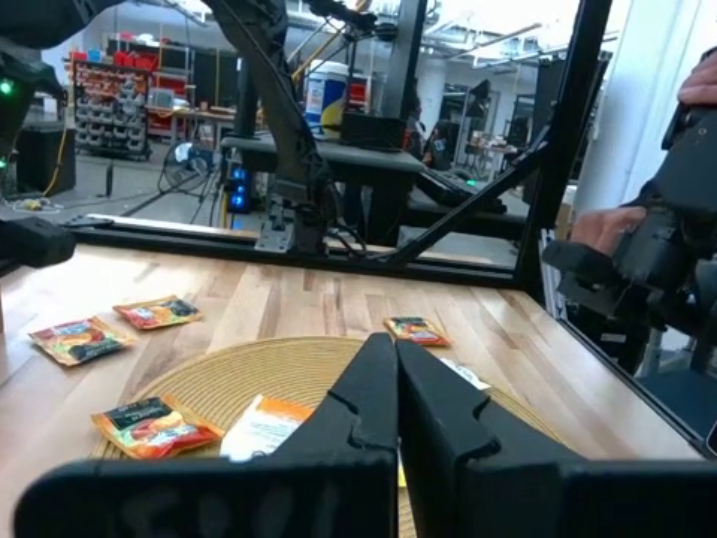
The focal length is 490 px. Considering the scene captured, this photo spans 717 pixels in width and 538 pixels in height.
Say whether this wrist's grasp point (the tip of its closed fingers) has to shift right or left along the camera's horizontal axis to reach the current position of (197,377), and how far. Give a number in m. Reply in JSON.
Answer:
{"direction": "left", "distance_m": 0.154}

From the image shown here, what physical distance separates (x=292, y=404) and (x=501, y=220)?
0.585 metres

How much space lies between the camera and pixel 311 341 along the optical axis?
532mm

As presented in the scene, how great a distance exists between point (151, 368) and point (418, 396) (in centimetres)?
42.3

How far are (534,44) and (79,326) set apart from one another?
4.052 meters

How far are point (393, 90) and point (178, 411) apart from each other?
1126 mm

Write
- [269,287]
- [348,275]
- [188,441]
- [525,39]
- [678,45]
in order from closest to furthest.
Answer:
[188,441], [269,287], [348,275], [678,45], [525,39]

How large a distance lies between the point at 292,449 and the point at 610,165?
159.46 inches

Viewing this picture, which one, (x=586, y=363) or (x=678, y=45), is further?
(x=678, y=45)

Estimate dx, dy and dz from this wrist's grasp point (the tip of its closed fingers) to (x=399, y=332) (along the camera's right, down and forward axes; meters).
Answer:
(0.040, 0.057, 0.482)

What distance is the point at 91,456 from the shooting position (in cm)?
32.4

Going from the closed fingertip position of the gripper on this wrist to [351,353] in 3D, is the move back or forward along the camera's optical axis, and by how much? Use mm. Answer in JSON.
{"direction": "forward", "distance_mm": 404}

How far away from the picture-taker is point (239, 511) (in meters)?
0.036

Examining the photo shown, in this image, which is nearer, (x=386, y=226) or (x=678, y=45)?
(x=386, y=226)

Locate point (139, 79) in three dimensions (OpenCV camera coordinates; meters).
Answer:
(-1.814, -1.565, 3.980)

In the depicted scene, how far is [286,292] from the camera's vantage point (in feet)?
2.198

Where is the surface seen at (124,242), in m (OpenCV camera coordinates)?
(-0.377, -0.042, 0.773)

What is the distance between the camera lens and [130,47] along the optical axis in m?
3.914

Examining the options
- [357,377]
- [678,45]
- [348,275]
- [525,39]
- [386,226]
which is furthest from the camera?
[525,39]

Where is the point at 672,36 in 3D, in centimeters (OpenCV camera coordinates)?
(212.1, -156.9, 326.1)

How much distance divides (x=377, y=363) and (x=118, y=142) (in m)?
4.687

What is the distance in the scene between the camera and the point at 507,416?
0.069 meters

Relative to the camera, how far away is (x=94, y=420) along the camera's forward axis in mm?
338

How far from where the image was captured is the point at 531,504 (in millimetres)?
44

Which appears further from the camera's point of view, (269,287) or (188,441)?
(269,287)

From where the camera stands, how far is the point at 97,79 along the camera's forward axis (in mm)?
3972

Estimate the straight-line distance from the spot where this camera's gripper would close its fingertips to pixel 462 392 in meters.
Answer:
0.033
